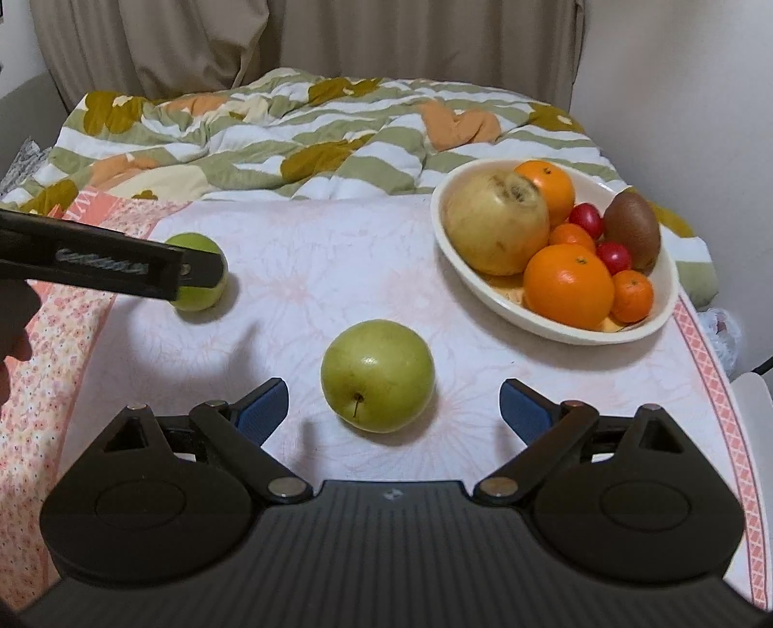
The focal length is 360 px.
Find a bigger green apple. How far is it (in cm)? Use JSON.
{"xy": [377, 367], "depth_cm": 15.4}
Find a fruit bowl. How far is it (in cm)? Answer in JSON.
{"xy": [664, 278], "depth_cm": 21.9}
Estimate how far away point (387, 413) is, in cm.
15.5
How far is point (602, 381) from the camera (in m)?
0.196
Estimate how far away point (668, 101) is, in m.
0.611
